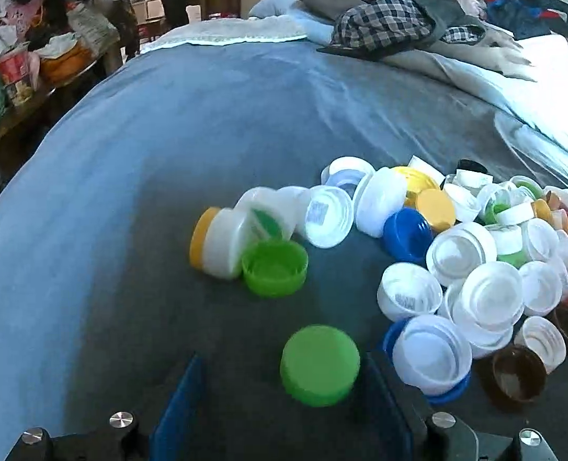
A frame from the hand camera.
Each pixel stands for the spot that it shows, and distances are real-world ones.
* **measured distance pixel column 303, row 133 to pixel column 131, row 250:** 17.7 centimeters.
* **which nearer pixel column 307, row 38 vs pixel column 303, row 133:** Pixel column 303, row 133.
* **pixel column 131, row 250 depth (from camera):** 15.7 centimeters.
